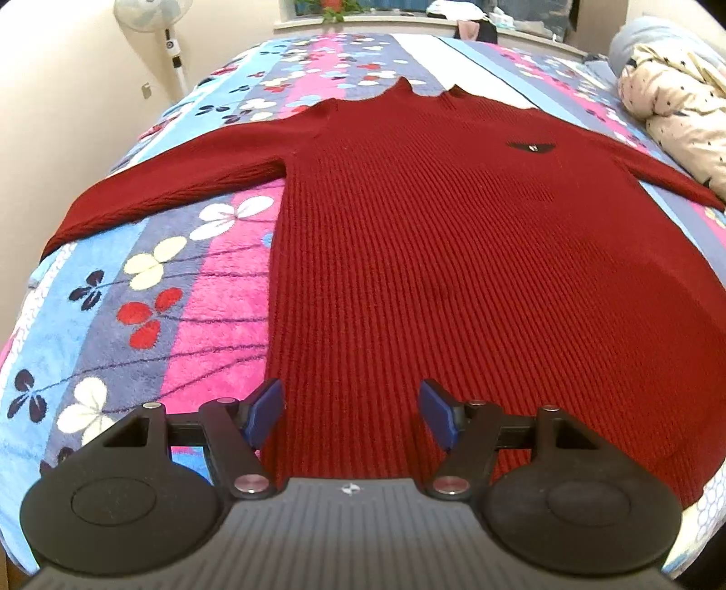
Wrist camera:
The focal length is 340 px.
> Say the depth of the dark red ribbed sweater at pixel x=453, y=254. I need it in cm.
25.0 centimetres
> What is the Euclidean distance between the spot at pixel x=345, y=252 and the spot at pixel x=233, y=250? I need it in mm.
101 millimetres
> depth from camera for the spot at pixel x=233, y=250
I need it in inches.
11.0 inches
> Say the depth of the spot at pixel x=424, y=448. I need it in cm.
16.3 centimetres
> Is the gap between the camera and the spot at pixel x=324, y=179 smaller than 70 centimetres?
yes
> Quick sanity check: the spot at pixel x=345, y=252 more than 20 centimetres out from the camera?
yes
